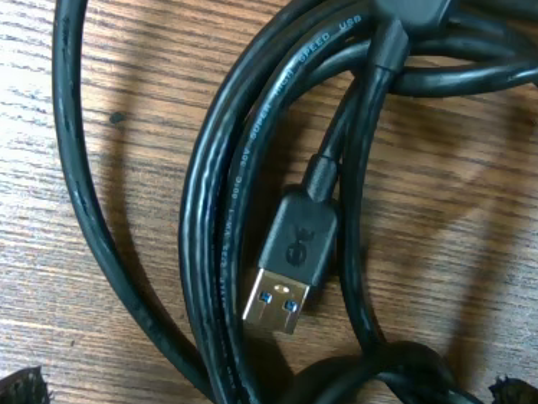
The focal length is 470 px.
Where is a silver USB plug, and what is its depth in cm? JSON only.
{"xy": [278, 295], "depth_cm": 10.4}
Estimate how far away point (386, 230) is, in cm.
12.2
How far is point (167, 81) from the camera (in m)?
0.113
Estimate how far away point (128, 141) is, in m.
0.114
